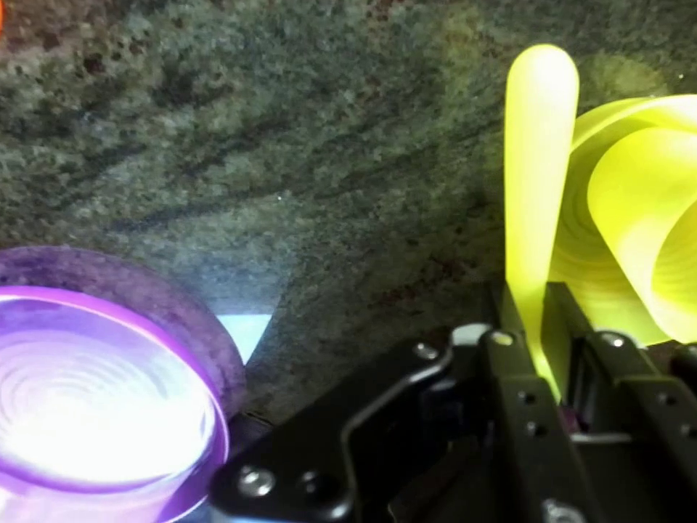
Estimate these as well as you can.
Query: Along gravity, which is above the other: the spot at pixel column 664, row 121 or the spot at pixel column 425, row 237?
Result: spot at pixel column 664, row 121
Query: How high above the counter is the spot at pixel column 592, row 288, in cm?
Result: 1.7
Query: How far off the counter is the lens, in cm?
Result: 24.3
